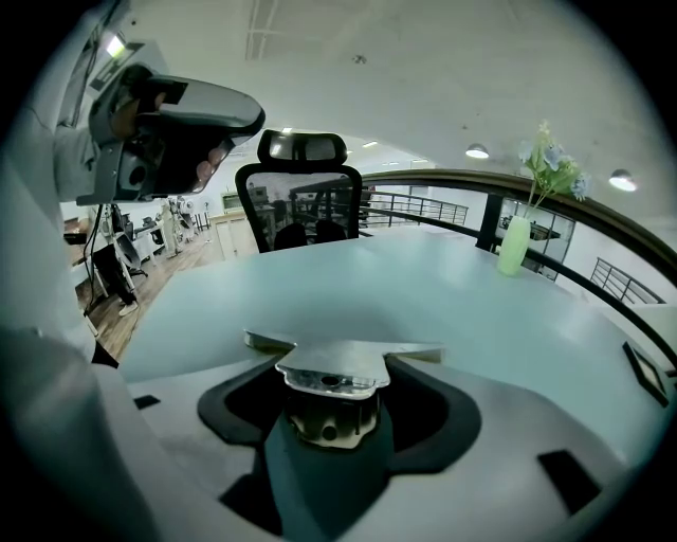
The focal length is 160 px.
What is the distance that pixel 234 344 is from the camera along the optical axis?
0.124m

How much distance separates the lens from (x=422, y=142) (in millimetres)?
2796

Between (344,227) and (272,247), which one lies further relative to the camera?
(344,227)

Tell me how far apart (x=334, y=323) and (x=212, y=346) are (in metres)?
0.121

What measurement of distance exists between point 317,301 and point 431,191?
218.14 inches

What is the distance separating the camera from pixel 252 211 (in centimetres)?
50.5

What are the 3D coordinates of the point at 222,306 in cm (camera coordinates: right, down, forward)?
(-14.2, 3.9, 17.0)

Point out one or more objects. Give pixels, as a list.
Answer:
- block (330, 394)

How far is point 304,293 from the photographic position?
19.7 cm

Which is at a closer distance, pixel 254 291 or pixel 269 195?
pixel 254 291

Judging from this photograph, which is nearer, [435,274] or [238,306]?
[238,306]

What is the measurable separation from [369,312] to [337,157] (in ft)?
2.183

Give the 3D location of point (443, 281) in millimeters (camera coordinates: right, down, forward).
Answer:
(168, 10, 227)

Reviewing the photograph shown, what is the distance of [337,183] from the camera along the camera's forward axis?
632 millimetres

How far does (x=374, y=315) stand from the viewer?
162 millimetres

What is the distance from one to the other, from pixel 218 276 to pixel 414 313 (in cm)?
29.7

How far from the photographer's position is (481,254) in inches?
13.78

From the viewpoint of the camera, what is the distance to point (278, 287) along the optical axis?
0.211 m
